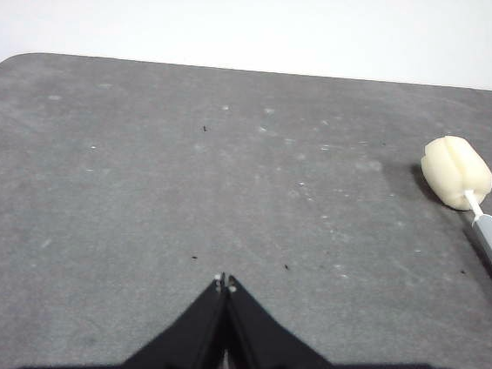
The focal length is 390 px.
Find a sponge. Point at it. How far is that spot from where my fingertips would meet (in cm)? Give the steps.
Where the fingertips would meet: pixel (228, 304), depth ≈ 12.3 cm
Sponge: pixel (454, 169), depth ≈ 38.6 cm
Ahead = object depth - fingertip depth = 38.6 - 12.3 = 26.3 cm
Right of the fingertips ≈ 22.1 cm
Down from the fingertips ≈ -6.9 cm
Distance = sqrt(ahead^2 + right^2 + down^2) = sqrt(26.3^2 + 22.1^2 + (-6.9)^2) = 35.0 cm
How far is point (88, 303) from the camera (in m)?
0.263
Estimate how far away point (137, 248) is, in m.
0.311
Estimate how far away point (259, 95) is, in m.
0.624
